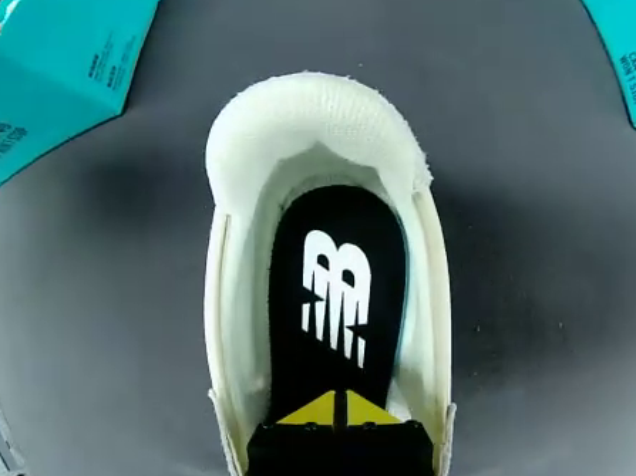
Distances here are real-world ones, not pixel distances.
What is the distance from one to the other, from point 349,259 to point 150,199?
0.472 feet

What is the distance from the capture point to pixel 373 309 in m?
0.118

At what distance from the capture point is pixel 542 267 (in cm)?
14.7

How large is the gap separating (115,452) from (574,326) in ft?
1.370

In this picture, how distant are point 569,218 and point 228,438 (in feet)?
0.732

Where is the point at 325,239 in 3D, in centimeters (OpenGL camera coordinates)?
(0.3, -0.1, -12.2)

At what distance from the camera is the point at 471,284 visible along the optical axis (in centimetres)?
15.3

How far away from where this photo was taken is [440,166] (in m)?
0.156

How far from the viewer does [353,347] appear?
0.399 ft

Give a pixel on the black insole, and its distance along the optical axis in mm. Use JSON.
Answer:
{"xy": [336, 287], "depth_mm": 122}

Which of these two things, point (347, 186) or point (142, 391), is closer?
point (347, 186)

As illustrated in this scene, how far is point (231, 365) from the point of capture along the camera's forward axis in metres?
0.093

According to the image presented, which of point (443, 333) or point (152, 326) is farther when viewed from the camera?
point (152, 326)

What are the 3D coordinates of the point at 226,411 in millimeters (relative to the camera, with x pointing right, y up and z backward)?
(-32, -57, -86)

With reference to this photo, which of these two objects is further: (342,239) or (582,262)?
(582,262)

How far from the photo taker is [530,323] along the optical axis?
0.148m

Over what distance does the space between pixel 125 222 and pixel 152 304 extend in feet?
0.203

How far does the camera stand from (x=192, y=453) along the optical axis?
0.176m
